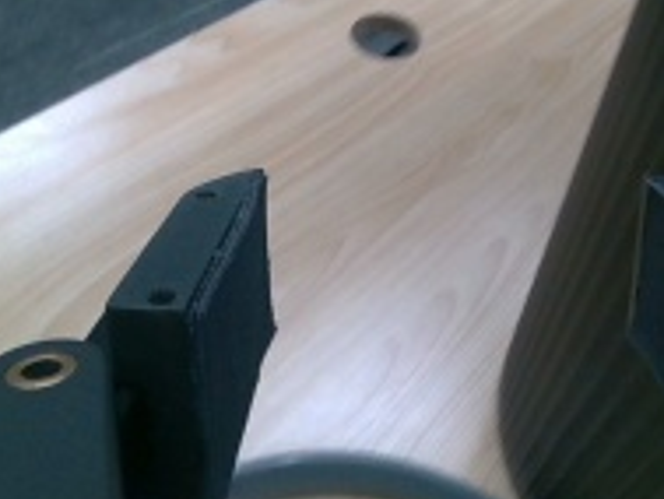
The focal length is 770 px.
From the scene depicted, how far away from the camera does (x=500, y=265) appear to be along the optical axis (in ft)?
1.363

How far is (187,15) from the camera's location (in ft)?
4.976

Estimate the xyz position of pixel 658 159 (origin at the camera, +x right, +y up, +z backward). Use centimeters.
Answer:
(8.5, 2.3, -19.1)

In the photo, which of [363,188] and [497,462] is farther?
[363,188]

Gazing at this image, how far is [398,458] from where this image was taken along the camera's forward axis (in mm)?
351

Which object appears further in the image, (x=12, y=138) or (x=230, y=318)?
(x=12, y=138)

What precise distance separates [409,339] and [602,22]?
1.029 feet

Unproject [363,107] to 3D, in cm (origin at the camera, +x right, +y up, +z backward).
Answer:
(2.1, 9.1, -48.0)

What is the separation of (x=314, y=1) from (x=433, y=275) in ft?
0.796

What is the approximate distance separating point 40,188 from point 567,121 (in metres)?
0.322

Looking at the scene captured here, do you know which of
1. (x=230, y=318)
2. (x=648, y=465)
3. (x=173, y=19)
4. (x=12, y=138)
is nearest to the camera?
(x=230, y=318)

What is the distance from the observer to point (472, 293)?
1.328ft

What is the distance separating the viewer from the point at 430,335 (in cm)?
38.9

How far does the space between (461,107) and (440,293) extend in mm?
144

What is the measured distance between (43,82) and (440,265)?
46.36 inches

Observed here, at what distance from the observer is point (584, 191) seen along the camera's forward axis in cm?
24.4

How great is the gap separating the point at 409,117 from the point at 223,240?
40.3cm

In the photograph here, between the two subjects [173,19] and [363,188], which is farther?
[173,19]

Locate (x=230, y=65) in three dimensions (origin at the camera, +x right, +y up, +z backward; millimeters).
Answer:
(-66, 121, -495)

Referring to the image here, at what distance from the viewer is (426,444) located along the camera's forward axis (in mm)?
356

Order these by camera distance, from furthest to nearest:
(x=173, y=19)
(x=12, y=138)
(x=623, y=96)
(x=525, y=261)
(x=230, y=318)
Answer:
(x=173, y=19) → (x=12, y=138) → (x=525, y=261) → (x=623, y=96) → (x=230, y=318)

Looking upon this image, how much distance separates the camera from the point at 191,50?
501 millimetres

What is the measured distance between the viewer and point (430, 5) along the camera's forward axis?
21.45 inches
